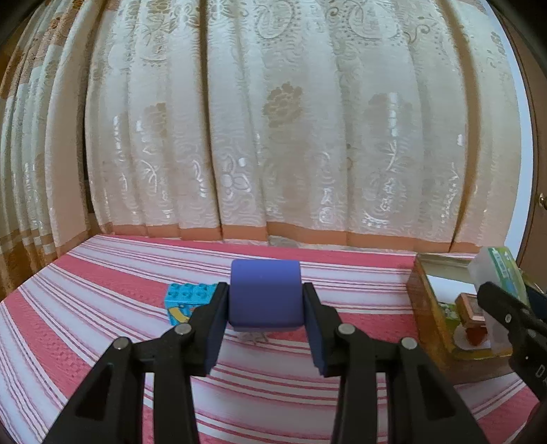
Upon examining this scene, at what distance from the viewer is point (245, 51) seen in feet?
1.053

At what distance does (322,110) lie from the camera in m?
0.310

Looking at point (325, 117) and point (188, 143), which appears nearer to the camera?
point (325, 117)

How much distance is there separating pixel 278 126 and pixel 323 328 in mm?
354

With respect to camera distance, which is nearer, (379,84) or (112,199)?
(379,84)

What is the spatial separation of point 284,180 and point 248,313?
0.315m

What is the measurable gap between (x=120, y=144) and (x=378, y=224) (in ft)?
1.855

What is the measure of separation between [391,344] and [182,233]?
1.425ft

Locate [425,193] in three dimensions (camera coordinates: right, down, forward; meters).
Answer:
(0.310, -0.063, 0.356)

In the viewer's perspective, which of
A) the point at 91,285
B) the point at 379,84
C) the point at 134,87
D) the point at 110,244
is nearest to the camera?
the point at 91,285

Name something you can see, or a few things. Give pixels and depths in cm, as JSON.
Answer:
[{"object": "curtain", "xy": [271, 117], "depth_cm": 36.2}, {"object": "counter", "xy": [95, 310], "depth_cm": 20.0}, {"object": "blue block", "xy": [266, 293], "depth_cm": 10.8}]

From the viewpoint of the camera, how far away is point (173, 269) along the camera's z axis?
322 mm

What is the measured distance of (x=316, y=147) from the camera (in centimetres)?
33.8

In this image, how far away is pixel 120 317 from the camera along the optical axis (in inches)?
7.91

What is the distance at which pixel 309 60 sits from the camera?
0.915 ft

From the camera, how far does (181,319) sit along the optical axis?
0.200m

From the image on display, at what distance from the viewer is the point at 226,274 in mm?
318

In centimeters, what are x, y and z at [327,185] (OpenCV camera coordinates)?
(9.4, -6.3, 36.0)
